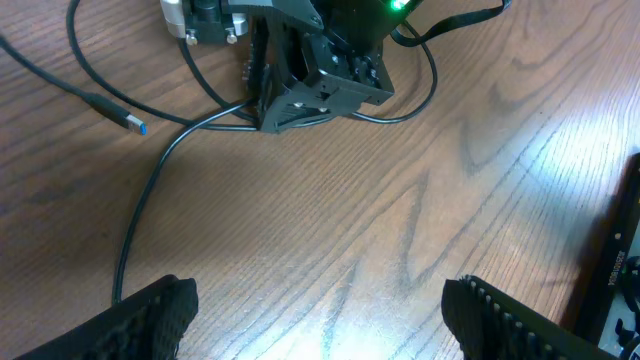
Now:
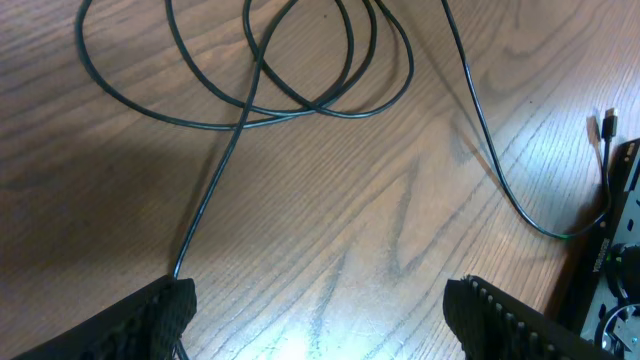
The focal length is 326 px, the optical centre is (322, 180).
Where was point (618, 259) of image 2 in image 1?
[634, 272]
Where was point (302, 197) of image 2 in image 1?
[313, 209]
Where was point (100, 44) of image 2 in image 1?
[119, 62]
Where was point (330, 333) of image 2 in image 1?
[341, 346]
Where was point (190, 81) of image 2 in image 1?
[204, 96]
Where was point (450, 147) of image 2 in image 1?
[460, 159]
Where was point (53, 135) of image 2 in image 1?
[74, 150]
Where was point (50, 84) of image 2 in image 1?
[72, 101]
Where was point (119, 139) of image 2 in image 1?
[136, 153]
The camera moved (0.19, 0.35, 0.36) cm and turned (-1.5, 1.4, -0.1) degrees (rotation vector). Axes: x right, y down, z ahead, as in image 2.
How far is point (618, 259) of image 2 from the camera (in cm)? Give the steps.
Same point in image 1: (634, 272)
Lens distortion: small
Without the rotation = (634, 272) rotated by (1.5, -1.4, 0.1) degrees = (617, 261)
Parallax in y = 261 - 259 = 2 px, too small to triangulate
Estimated depth ≈ 31.9 cm
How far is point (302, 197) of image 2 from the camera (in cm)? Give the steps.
Same point in image 1: (313, 209)
Lens distortion: small
Without the rotation = (313, 209) rotated by (1.5, -1.4, 0.1) degrees = (305, 200)
Parallax in x = 305 - 302 = 3 px, too small to triangulate
Estimated depth ≈ 26.0 cm
